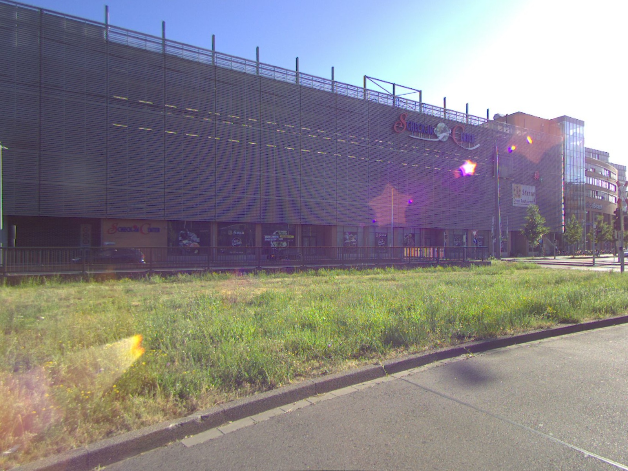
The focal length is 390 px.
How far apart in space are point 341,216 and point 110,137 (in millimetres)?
28136

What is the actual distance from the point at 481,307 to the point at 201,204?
40403 millimetres

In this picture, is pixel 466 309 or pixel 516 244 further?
pixel 516 244

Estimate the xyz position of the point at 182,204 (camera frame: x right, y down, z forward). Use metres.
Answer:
(-14.37, -3.24, 43.28)

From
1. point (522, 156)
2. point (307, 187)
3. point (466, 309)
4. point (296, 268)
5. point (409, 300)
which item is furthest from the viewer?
point (522, 156)

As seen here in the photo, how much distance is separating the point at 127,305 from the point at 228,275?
8.51 metres

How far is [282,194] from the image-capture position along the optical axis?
48.5 m

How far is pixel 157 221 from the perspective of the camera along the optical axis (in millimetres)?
42485

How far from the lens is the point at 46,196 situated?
124 feet

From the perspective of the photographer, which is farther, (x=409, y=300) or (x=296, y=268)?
(x=296, y=268)

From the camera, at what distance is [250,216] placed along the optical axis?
4662 centimetres

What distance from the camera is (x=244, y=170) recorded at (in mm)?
46472

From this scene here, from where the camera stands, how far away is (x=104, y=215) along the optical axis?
40295 millimetres

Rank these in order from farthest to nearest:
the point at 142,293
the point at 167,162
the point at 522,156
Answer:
1. the point at 522,156
2. the point at 167,162
3. the point at 142,293

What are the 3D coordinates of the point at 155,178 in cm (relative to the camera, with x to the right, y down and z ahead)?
(-1690, -585, 4232)

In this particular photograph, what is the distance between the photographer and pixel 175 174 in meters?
43.4

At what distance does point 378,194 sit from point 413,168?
7687 mm

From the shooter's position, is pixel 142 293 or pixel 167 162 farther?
pixel 167 162

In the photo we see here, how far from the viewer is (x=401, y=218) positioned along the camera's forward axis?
5749cm

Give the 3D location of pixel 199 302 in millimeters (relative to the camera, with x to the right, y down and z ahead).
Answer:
(-2576, 1460, 8907)

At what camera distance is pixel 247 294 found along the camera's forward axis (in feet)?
32.9

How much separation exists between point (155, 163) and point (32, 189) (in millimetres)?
10879

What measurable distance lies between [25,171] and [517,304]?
4277 centimetres
